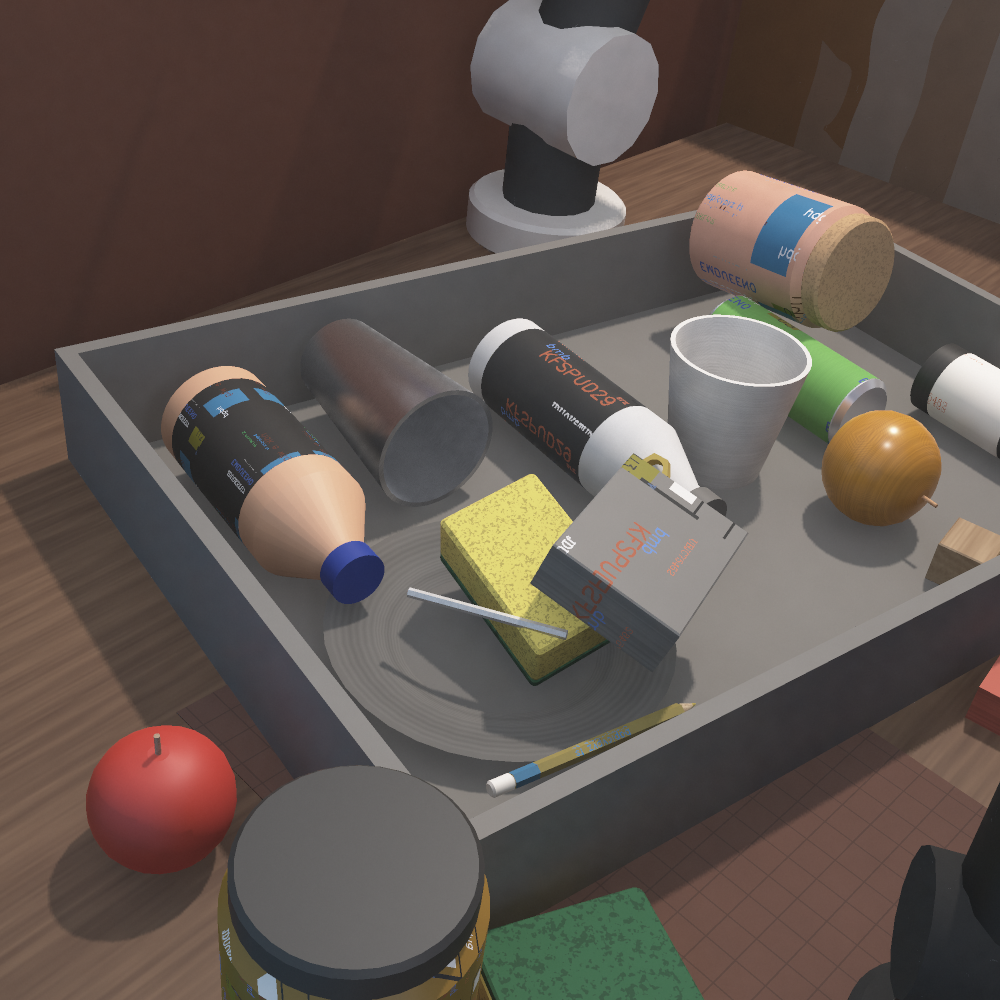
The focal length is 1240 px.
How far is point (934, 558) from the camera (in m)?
0.72
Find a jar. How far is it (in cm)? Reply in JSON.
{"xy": [354, 893], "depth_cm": 37.7}
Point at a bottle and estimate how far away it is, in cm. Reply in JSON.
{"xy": [573, 409], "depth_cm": 73.6}
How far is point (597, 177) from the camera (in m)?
1.02
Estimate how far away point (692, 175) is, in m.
1.21
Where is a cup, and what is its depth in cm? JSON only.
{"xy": [382, 398], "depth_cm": 69.9}
